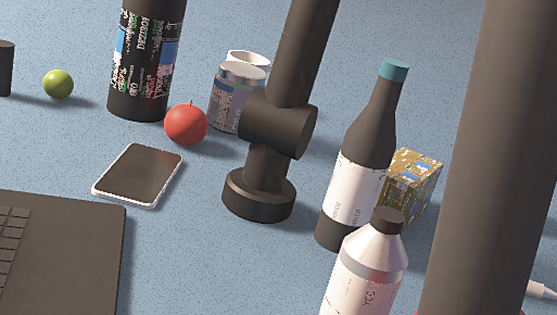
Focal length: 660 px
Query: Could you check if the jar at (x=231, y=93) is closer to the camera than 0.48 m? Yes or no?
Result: no
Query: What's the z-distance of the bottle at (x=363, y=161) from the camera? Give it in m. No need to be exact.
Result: 0.73 m
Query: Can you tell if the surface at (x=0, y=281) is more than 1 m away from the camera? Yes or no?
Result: no
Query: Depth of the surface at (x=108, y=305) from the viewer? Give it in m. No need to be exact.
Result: 0.58 m
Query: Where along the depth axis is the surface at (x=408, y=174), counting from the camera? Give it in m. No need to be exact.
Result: 0.86 m
